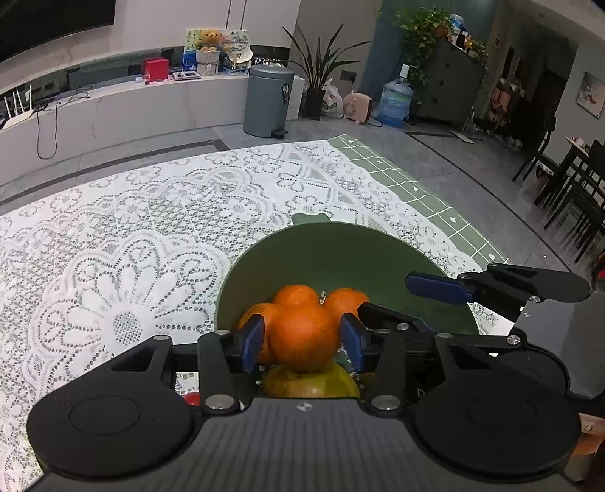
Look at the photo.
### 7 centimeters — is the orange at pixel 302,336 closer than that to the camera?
no

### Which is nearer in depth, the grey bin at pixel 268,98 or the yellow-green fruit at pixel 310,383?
yellow-green fruit

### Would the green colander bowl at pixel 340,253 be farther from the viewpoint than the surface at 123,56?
no

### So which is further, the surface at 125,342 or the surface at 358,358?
surface at 125,342

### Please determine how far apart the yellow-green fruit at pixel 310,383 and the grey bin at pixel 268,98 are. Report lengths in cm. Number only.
150.8

